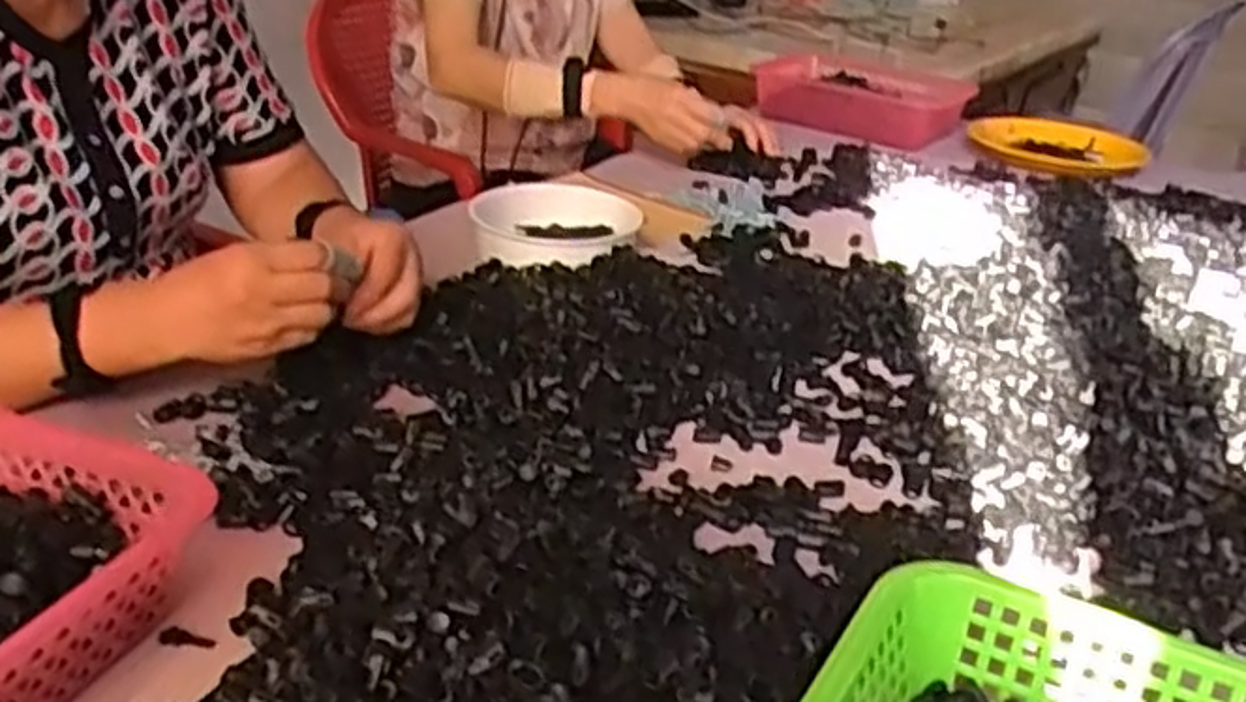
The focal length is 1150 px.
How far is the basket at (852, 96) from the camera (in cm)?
173.0
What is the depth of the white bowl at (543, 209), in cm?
113.1
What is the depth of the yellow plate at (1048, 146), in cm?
161.8
